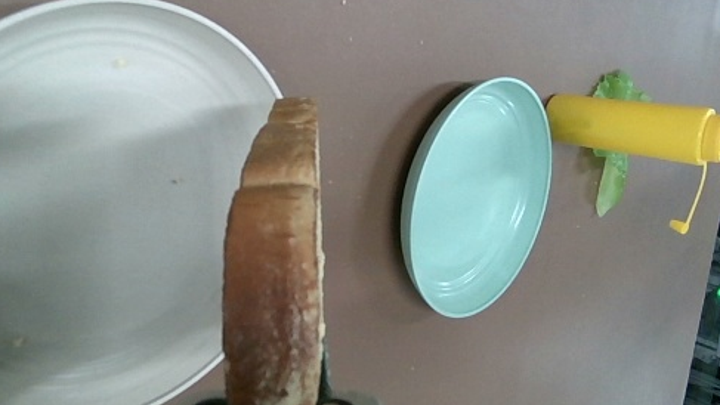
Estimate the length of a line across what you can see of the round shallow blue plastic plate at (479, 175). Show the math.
Real span ≈ 19.8 cm
Edges: (446, 315), (505, 79)
Span in pixels = sqrt((505 - 446)^2 + (315 - 79)^2) = 243 px
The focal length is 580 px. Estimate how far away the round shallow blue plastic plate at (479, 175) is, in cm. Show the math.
Distance = focal length * real span / span in pixels = 580 * 19.8 / 243 = 47.3 cm
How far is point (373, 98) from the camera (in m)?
0.39
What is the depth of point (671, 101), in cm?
81.6
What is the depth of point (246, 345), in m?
0.11
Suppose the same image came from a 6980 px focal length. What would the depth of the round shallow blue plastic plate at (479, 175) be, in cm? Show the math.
Distance = focal length * real span / span in pixels = 6980 * 19.8 / 243 = 568.7 cm
